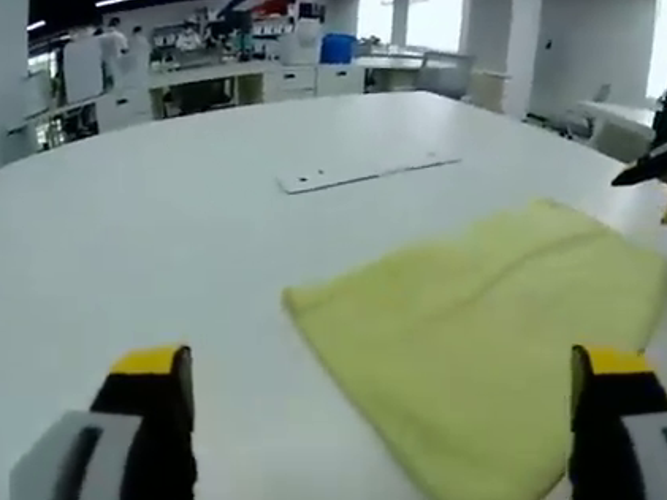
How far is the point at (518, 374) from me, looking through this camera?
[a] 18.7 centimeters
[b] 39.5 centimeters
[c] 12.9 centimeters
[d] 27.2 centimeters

a

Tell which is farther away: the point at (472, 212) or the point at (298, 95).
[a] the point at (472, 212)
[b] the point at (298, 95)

b

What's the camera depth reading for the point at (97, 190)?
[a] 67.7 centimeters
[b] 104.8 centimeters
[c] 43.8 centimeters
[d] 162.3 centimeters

c

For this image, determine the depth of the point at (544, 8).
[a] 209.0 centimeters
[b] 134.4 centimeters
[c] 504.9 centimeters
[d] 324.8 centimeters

d

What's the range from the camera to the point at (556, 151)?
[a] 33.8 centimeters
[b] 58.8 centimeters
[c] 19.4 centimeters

b

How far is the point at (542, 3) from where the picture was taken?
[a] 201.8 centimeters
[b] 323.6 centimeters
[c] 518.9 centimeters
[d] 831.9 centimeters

b

